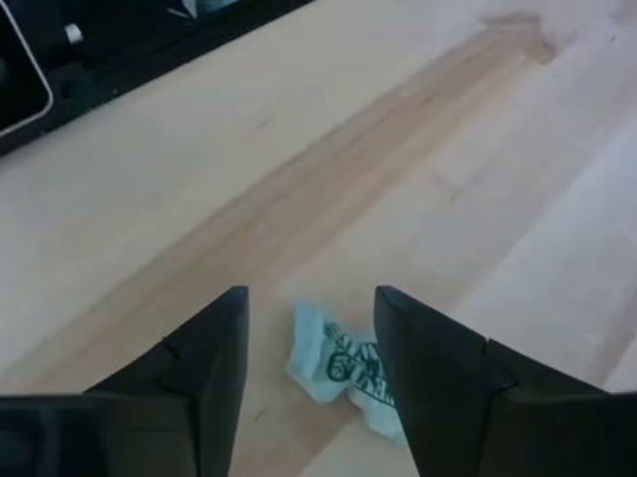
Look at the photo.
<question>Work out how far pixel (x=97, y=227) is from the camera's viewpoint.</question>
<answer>5.3 in</answer>
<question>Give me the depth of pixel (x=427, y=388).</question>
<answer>3.3 in</answer>
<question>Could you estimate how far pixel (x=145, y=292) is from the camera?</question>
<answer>5.0 in</answer>
